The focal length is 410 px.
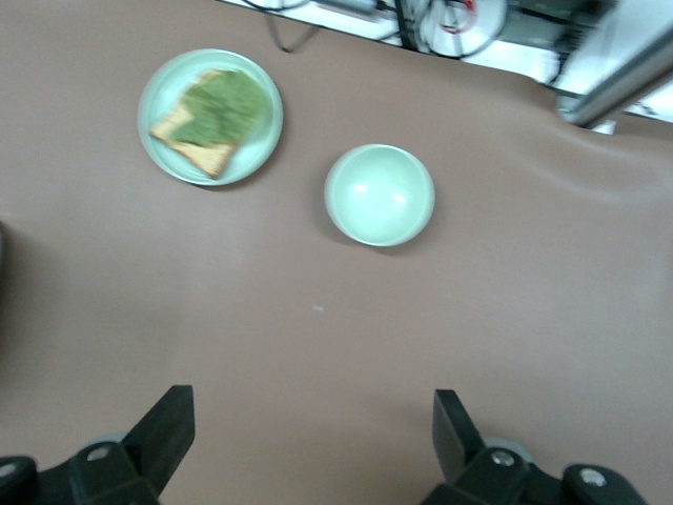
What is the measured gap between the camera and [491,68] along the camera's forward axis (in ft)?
1.974

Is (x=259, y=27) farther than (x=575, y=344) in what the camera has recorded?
Yes

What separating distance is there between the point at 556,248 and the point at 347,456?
1.364 feet

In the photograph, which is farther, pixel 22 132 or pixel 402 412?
pixel 22 132

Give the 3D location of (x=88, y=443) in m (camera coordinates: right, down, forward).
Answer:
(-0.357, 0.265, 0.575)

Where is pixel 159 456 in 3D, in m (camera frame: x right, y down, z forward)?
(-0.055, 0.061, 0.124)

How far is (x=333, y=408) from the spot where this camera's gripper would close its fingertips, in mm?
432

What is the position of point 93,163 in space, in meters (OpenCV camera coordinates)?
(-0.369, -0.140, 0.605)

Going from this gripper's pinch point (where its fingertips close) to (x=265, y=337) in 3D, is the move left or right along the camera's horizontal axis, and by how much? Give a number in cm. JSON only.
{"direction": "left", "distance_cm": 9.5}

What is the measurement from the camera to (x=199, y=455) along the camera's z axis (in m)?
0.569

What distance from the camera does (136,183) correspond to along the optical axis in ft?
1.973

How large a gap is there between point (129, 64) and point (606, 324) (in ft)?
2.616

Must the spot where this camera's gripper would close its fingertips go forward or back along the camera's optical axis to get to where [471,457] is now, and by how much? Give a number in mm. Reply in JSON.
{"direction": "back", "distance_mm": 52}

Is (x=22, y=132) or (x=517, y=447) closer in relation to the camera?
(x=517, y=447)

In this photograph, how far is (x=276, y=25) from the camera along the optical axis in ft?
2.015

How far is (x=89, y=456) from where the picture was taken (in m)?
0.104

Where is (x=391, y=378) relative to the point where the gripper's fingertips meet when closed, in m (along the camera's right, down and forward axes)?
(0.083, 0.107, 0.406)

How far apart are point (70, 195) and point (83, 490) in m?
0.631

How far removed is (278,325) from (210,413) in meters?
0.156

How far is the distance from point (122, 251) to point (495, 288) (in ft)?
1.780

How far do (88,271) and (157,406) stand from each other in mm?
556

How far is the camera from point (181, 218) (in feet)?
1.955

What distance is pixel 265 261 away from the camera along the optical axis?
23.16 inches

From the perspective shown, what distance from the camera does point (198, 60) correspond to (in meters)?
0.597

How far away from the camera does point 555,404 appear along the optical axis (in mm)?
562
